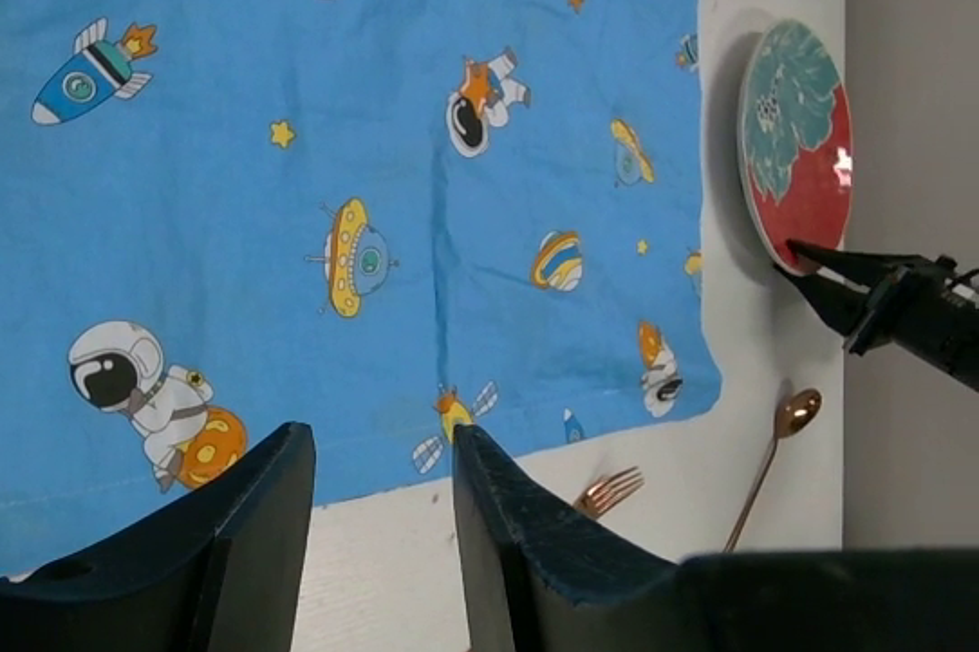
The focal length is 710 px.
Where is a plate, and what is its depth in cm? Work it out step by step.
Pixel: (795, 150)
Edge pixels: (795, 20), (795, 273)
Apparent size = 273 - 20 = 253 px
True size ≈ 22.1 cm
Distance from the camera = focal length × true size / apparent size = 710 × 22.1 / 253 = 62.0 cm
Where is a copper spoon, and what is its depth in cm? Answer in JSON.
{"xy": [801, 409], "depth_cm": 63.5}
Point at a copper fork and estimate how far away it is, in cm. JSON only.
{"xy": [611, 490], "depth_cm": 48.3}
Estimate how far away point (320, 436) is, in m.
0.336
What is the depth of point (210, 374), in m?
0.299
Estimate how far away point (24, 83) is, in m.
0.252
